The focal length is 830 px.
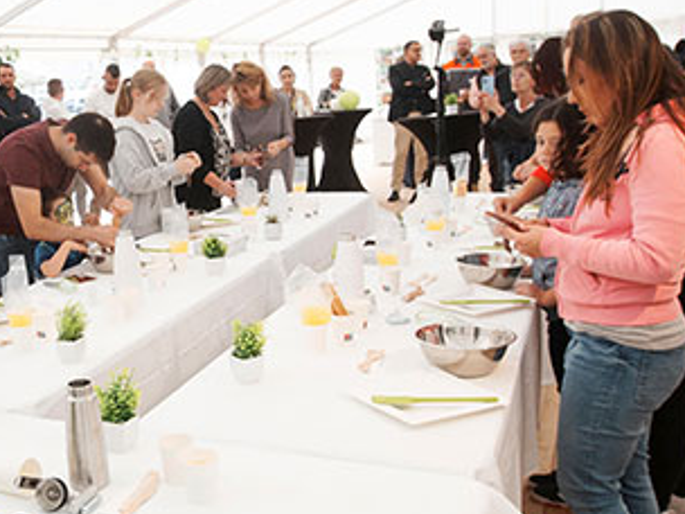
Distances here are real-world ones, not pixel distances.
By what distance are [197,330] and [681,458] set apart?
4.89ft

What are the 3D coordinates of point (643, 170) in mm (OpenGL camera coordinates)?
(587, 174, -1927)

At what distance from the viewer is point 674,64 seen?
2014 mm

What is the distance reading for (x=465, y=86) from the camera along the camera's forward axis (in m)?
11.6

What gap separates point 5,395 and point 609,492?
1.47 meters

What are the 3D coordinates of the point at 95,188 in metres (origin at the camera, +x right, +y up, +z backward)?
(-1.12, 0.31, -3.63)

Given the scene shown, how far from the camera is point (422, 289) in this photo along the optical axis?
2945 millimetres

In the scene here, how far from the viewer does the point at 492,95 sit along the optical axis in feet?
19.0

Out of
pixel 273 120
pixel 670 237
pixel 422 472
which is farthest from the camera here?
pixel 273 120

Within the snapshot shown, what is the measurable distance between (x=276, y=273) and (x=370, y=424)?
195 cm

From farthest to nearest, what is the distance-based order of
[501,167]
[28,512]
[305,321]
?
[501,167] → [305,321] → [28,512]

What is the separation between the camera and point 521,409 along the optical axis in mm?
2518

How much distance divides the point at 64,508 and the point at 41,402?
2.00 feet

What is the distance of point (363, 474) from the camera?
158 cm

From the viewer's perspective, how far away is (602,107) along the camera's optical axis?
2013 mm

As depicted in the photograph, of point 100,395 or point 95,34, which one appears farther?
point 95,34

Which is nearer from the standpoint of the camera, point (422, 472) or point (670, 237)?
point (422, 472)

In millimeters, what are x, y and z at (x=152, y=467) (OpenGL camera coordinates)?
(-366, -407, -1543)

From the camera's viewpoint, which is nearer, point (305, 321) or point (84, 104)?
point (305, 321)

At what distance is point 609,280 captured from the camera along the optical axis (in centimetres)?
204

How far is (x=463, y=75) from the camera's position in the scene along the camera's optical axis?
480 inches

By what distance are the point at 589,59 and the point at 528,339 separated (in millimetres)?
974

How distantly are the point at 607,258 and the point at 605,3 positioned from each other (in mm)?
14603
